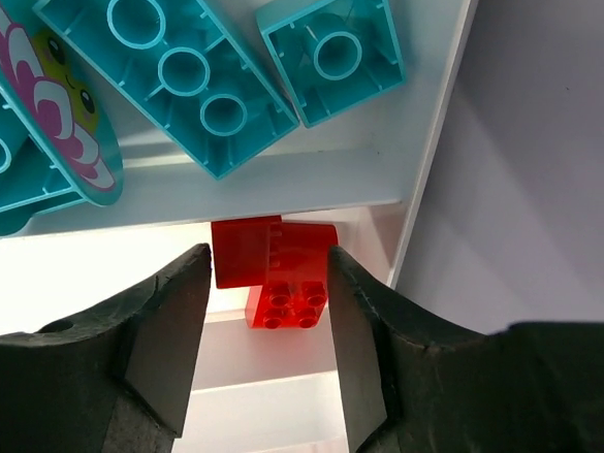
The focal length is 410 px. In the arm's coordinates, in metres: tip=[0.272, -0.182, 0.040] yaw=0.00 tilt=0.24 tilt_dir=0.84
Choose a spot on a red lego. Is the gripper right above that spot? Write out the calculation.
Red lego: pixel (289, 267)
Where the gripper would land: (267, 253)
Gap right in the picture ≈ 0.010 m
Gap up in the picture ≈ -0.017 m
Picture right, in the arm's axes = (cos(yaw), sin(yaw)) = (cos(0.00), sin(0.00)) = (1.000, 0.000)
Picture up, in the arm's axes = (-sin(yaw), cos(yaw)) = (0.000, 1.000)
Move = gap right * picture right + gap up * picture up = 0.010 * (1.000, 0.000) + (-0.017) * (0.000, 1.000) = (0.010, -0.017) m
New position = tip + move = (0.272, -0.182) + (0.010, -0.017) = (0.282, -0.199) m
Length of the move = sqrt(0.010^2 + (-0.017)^2) = 0.01972 m
Lined up (within 0.02 m)? 0.01972 < 0.02, so yes
